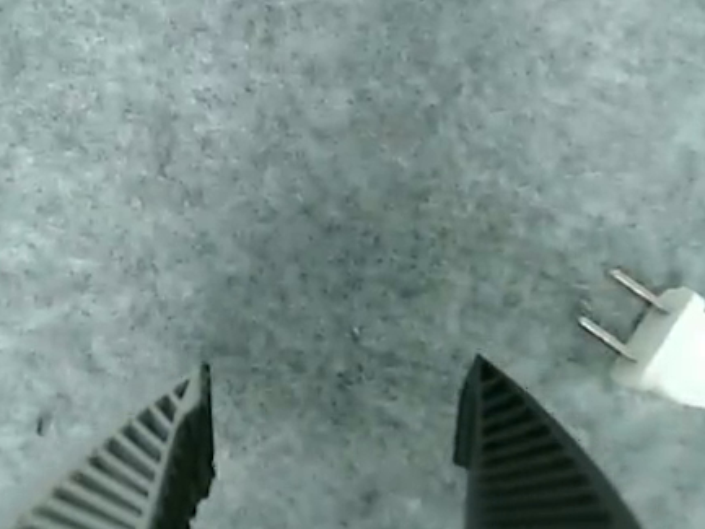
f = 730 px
Question: Quick one: depth of the two-prong plug at (683, 354)?
Answer: roughly 6.4 inches

Question: Distance from the two-prong plug at (683, 354) to point (399, 305)?
Answer: roughly 2.4 inches

Question: Which is more close to camera, point (287, 425) or point (604, 505)?
Answer: point (604, 505)

Question: How distant is point (604, 505) from point (287, 425)?
Answer: roughly 3.1 inches

Question: Checking: how far is point (671, 341) from my camera right now?
Answer: roughly 6.5 inches

Question: From this vantage point, how far off is point (78, 212)?
Answer: roughly 5.9 inches

Question: Estimate depth: point (365, 318).
Answer: roughly 6.4 inches

Question: How far from the camera would you say point (399, 305) is?
Answer: roughly 6.4 inches

